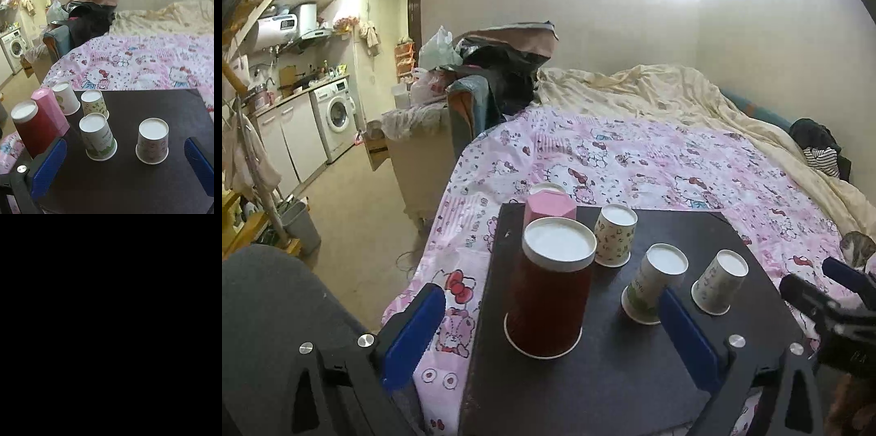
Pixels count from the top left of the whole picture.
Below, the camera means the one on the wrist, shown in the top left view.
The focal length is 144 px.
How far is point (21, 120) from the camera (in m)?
0.20
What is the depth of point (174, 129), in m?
0.33
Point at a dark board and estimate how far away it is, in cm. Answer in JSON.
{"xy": [143, 194], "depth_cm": 21.1}
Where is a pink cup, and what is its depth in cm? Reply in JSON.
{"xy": [50, 110], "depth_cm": 28.8}
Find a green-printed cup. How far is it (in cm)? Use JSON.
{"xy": [98, 136], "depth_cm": 24.5}
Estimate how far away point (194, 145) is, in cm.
9.0
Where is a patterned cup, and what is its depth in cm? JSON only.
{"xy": [95, 103], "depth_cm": 33.0}
